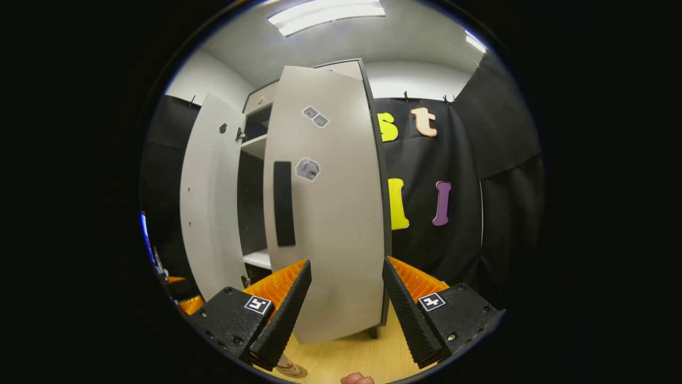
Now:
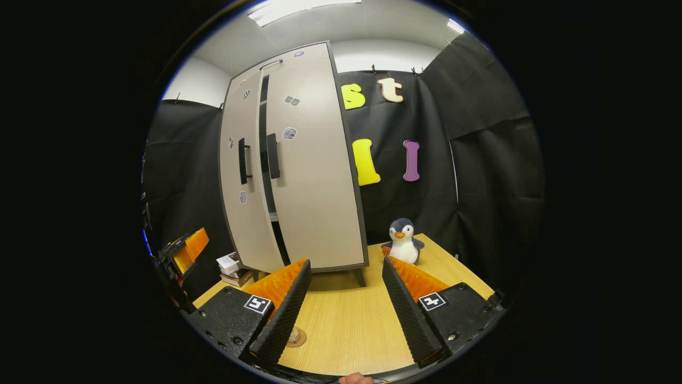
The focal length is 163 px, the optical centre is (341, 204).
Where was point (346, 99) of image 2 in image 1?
[380, 128]
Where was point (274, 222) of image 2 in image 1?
hidden
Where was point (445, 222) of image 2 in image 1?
[466, 267]
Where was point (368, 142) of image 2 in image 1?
[400, 182]
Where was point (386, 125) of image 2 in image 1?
[419, 163]
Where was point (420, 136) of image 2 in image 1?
[452, 176]
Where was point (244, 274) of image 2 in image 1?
hidden
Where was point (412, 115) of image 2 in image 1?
[445, 151]
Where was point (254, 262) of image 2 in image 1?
hidden
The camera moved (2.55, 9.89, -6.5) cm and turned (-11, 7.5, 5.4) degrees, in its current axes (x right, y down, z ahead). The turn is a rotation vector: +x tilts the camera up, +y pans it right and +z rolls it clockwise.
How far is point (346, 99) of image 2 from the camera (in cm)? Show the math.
Match in image 1: (380, 128)
Lens distortion: too large to triangulate
Depth ≈ 83.6 cm
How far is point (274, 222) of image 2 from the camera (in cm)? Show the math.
Match in image 1: hidden, so can't triangulate
Depth ≈ 43.4 cm
